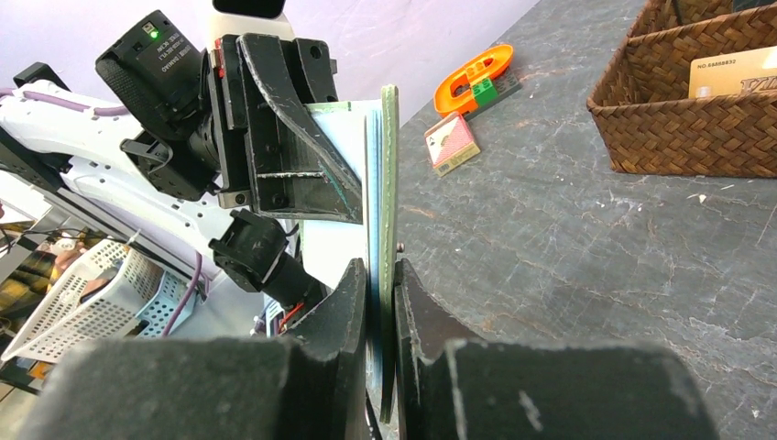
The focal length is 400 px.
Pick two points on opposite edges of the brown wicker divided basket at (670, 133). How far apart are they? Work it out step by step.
Real span ≈ 12.3 cm
Opposite edges: (682, 27), (682, 174)
Apparent span = 174 − 27 = 147 px
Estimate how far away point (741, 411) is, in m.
0.218
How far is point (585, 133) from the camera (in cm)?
43.2
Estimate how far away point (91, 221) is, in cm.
71.4
